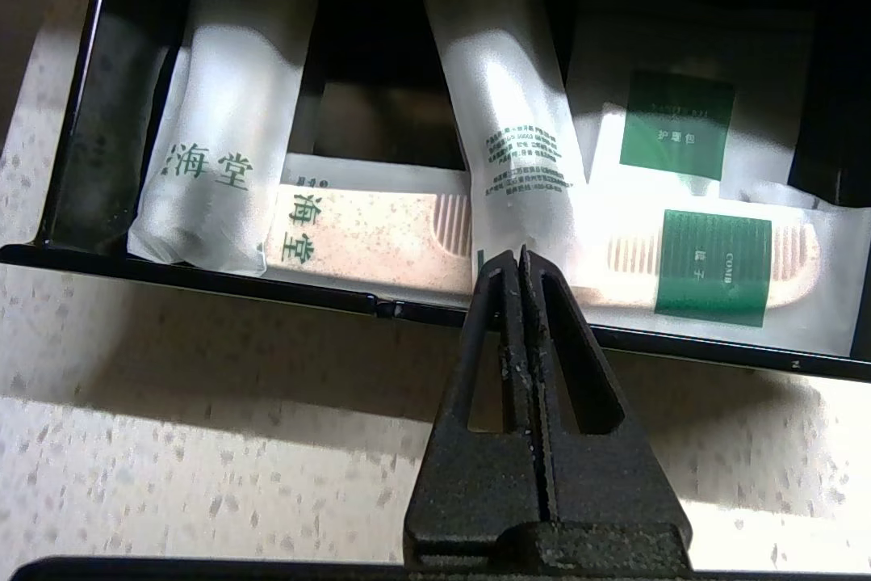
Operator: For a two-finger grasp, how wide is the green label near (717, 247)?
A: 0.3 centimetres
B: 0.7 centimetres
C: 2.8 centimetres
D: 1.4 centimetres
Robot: C
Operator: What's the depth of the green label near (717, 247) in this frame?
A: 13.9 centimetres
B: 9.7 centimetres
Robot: A
